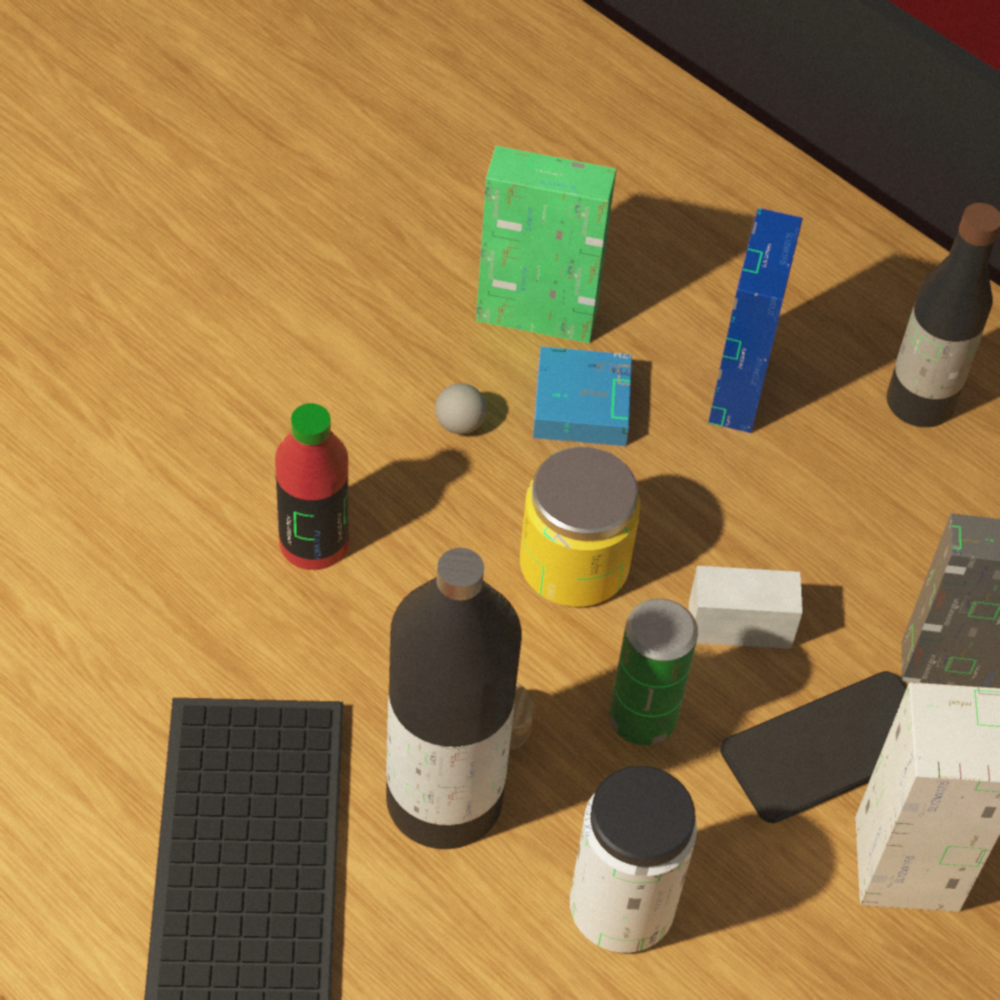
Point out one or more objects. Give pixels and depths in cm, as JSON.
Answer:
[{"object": "box", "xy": [754, 319], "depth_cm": 175.6}, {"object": "bottle", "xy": [451, 704], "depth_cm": 145.8}]

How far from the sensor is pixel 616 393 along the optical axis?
185.4 cm

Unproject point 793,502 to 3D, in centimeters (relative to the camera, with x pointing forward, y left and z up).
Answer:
(183.2, -24.4, -0.2)

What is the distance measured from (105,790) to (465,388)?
44.8 cm

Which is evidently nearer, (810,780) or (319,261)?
(810,780)

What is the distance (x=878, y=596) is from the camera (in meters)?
1.782

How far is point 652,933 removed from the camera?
1.569 m

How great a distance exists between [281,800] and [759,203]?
751 mm

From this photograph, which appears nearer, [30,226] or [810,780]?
[810,780]

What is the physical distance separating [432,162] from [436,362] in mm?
237

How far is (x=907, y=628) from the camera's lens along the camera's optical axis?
1.738 m

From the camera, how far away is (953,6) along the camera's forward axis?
3446 mm

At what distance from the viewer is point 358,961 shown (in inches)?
62.05

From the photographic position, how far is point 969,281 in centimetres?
175.1

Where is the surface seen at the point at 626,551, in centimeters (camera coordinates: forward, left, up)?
(172.2, -9.9, -4.0)

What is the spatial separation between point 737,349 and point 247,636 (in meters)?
0.457

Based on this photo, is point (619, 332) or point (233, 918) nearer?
point (233, 918)

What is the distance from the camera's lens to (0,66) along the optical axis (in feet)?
6.815
